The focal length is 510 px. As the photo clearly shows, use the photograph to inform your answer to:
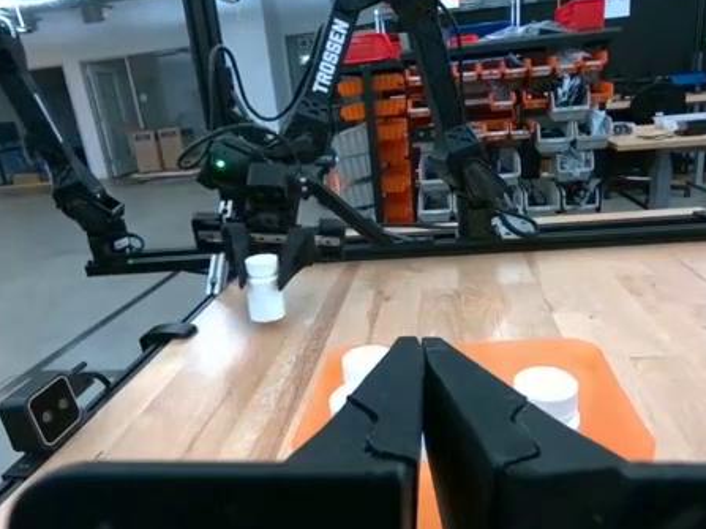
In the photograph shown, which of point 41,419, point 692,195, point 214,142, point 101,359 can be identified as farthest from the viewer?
point 692,195

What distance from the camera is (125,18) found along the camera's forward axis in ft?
14.85

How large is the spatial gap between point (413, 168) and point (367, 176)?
9.32 inches

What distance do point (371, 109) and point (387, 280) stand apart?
6.461 feet

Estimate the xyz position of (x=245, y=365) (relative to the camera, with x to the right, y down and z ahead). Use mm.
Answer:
(-106, 100, 507)

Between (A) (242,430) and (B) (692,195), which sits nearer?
(A) (242,430)

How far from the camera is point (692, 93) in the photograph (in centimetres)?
332.5

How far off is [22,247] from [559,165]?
4.33 metres

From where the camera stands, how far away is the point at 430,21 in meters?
0.66

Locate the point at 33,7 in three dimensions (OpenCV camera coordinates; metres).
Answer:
(-2.767, -2.235, 4.475)

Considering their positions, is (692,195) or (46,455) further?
(692,195)

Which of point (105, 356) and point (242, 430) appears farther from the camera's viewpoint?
point (105, 356)

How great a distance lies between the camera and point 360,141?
2586mm

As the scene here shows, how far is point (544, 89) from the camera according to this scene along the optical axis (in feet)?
7.39

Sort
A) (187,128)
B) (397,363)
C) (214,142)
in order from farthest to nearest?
(187,128), (214,142), (397,363)

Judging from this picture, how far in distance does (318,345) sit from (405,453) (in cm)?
48.1

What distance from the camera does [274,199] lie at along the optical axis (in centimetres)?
60.5

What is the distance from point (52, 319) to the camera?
285.2cm

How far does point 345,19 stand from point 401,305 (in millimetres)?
361

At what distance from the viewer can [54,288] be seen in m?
3.37

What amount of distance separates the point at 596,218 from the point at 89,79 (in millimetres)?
4968

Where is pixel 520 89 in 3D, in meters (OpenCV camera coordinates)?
(0.754, -0.788, 2.277)

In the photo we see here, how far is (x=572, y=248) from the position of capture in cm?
71.9
